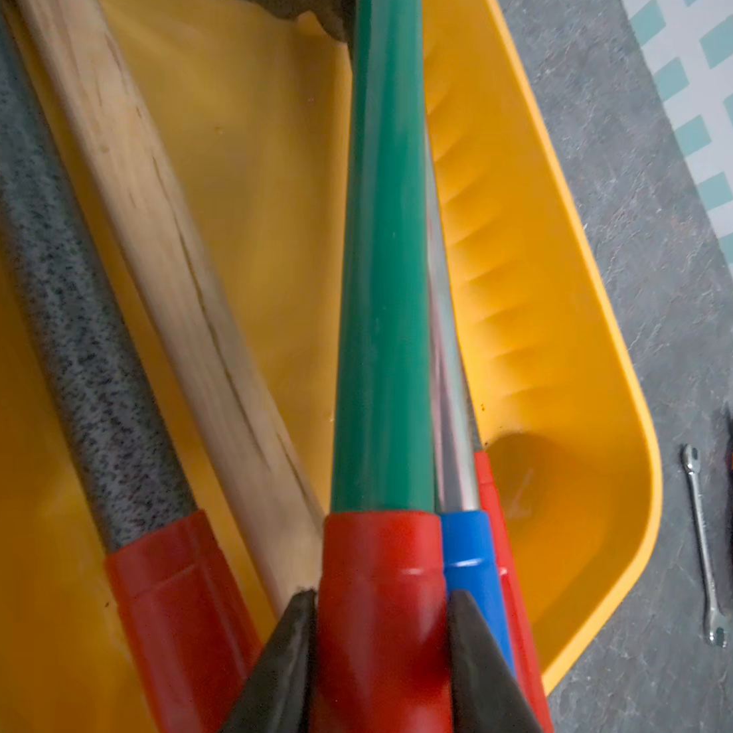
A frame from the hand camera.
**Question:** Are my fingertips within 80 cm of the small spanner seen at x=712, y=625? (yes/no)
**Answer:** Yes.

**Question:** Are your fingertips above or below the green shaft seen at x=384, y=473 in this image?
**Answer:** Below.

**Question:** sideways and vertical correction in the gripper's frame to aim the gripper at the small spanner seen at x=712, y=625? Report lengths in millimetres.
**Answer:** 247 right, 215 down

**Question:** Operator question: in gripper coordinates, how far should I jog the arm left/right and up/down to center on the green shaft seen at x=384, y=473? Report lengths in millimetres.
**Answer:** 1 right, 34 up

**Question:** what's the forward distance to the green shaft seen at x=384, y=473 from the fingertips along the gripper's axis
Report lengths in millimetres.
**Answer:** 6

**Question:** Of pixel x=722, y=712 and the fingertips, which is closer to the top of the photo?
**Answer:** The fingertips.

